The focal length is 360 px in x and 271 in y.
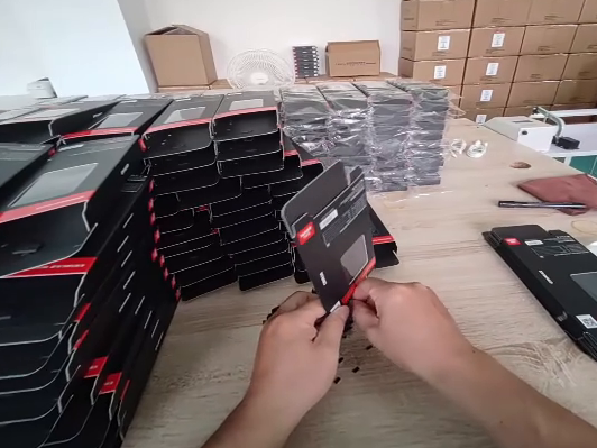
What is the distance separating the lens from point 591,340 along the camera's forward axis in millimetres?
383

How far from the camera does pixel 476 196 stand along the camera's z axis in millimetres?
682

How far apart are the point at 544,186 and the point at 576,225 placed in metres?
0.15

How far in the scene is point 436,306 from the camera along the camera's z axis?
34.0cm

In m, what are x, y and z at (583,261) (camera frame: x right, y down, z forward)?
(0.380, 0.064, 0.468)

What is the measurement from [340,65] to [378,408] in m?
2.33

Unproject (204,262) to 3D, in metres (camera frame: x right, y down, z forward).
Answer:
(-0.123, 0.061, 0.517)

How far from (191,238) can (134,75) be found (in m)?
2.10

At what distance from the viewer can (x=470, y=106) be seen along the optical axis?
7.357 feet

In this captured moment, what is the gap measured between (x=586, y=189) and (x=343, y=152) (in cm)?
49.8

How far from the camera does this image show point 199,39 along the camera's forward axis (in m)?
1.91

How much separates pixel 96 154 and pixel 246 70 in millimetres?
1456

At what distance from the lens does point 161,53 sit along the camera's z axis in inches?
77.53

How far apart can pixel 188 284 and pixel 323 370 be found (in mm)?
259

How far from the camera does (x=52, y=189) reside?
0.27 metres

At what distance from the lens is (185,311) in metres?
0.52

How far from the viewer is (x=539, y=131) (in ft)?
3.09

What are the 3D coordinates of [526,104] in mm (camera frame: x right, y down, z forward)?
(1621, -1115, 2227)
